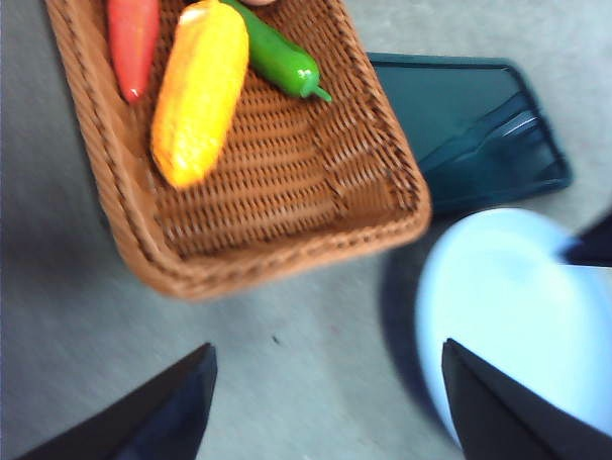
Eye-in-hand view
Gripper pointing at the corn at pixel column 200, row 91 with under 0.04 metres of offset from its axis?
no
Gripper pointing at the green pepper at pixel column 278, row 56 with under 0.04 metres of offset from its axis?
no
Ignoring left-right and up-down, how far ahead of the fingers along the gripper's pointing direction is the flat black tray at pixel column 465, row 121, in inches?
14.6 inches
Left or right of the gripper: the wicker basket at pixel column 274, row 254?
left
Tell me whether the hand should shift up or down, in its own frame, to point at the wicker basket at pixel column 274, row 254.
down
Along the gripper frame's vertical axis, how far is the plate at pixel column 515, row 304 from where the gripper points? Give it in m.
0.118 metres down
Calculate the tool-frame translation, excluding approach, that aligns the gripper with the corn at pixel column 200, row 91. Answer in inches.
3.1 inches left / 2.4 inches up
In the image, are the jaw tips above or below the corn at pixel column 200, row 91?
below
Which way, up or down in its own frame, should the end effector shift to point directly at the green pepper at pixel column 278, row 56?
up
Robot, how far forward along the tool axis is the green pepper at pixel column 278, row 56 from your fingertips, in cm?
25.4 centimetres
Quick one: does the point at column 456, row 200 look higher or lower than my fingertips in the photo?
higher
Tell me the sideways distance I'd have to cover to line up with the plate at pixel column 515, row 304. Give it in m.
0.159 metres right
